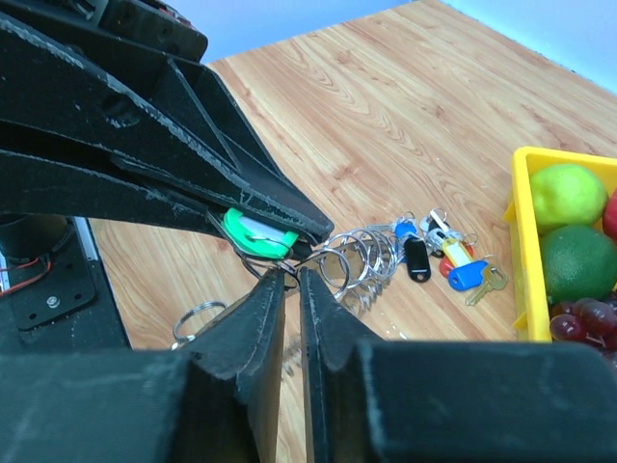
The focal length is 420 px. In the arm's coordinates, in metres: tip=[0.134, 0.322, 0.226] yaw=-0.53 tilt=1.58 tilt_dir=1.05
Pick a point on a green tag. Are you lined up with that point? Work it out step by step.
Green tag: at (265, 241)
Spot straight below the gripper: (293, 436)
Gap right in the image: about -0.003 m
Gap up in the image: about 0.001 m
Image right, in the arm's axes = (cos(yaw), sin(yaw)) = (cos(-0.53), sin(-0.53)) = (0.863, -0.506)
Image up, in the arm's axes = (-sin(yaw), cos(yaw)) = (0.506, 0.863)
Move = gap right * image right + gap up * image up = -0.003 * (0.863, -0.506) + 0.001 * (0.506, 0.863) = (-0.002, 0.002) m
Target = tip + move = (0.134, 0.322) + (-0.002, 0.002) = (0.132, 0.324) m
Distance to move = sqrt((-0.002)^2 + 0.002^2) = 0.003 m
Lined up (within 0.02 m)? 0.003 < 0.02, so yes
